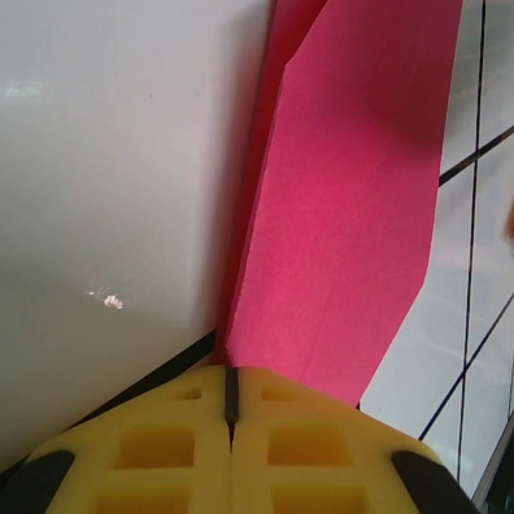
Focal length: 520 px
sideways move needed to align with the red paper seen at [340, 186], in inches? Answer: right by 1.0 inches
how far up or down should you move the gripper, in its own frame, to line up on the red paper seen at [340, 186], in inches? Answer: up by 0.9 inches
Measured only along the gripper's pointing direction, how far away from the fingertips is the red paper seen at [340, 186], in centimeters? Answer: 3.9 centimeters
